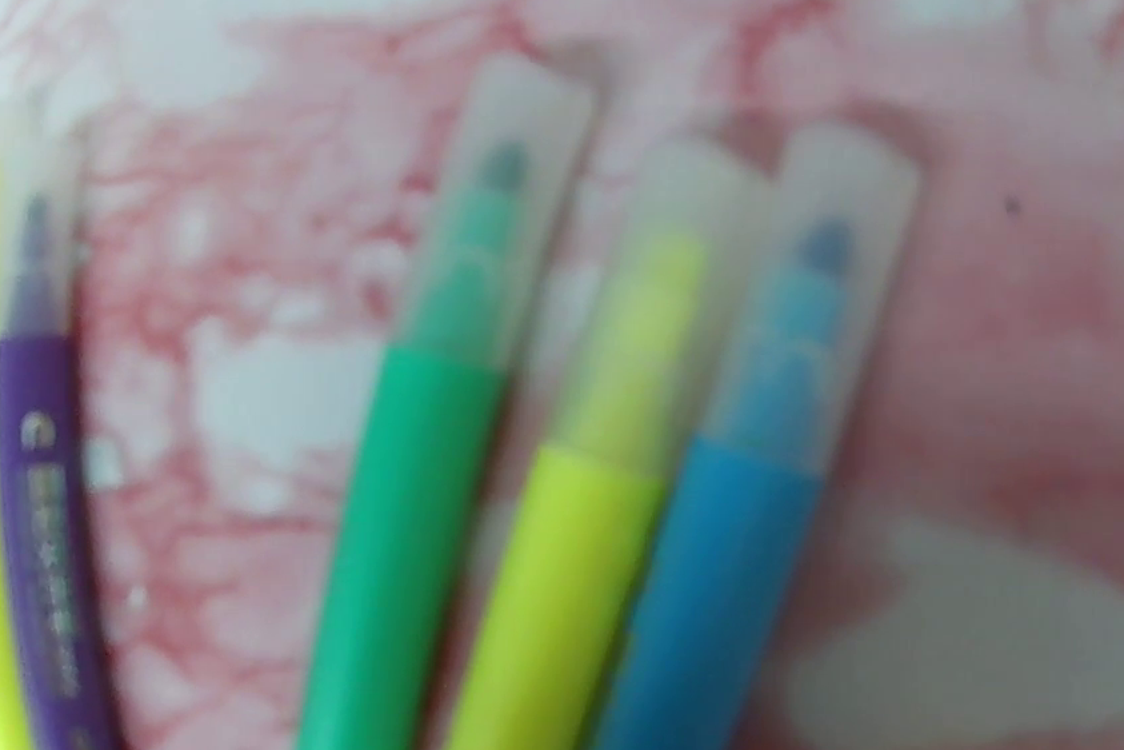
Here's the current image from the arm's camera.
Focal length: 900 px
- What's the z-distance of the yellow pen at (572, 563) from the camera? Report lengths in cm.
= 9.4
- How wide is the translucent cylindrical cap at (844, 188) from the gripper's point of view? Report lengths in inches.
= 0.6
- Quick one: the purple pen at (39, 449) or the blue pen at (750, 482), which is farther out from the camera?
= purple pen
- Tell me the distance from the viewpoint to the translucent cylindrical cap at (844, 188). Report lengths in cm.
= 9.7
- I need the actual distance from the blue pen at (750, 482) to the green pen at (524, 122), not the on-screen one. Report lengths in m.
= 0.054
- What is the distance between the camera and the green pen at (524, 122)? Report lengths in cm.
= 10.4
